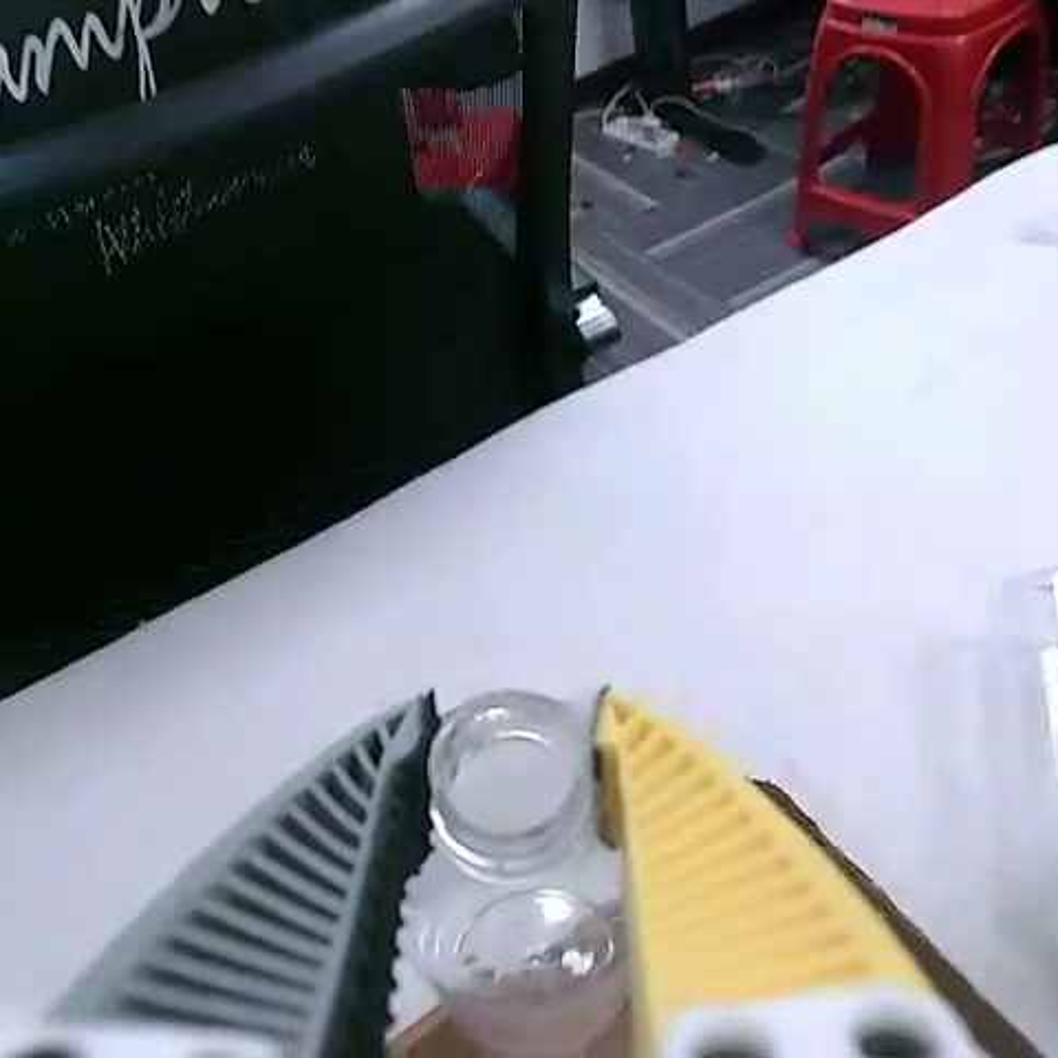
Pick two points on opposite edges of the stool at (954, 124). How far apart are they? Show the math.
Physical size ~ 32.0 cm
Endpoints: (803, 124), (1041, 124)
Size in the image = 1041 - 803 = 238 px
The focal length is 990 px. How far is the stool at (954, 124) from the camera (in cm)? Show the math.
Distance from the camera = focal length * physical size / size in the image = 990 * 32.0 / 238 = 133.1 cm
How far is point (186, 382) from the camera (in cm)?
51.5
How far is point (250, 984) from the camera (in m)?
0.081
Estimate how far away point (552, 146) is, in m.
0.543
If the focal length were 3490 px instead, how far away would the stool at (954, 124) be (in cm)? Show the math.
Distance from the camera = focal length * physical size / size in the image = 3490 * 32.0 / 238 = 469.2 cm
